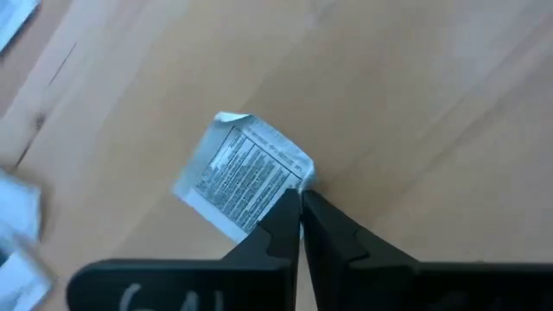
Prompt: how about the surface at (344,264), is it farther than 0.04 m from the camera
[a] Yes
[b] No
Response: a

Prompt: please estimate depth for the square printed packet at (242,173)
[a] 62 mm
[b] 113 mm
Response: b

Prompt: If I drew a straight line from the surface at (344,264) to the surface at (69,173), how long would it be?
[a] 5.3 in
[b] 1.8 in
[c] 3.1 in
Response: a

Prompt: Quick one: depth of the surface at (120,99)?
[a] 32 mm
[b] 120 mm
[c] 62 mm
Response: b

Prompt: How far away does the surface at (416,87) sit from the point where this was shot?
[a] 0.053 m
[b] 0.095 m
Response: b

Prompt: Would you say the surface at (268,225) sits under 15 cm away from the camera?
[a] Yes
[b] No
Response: a

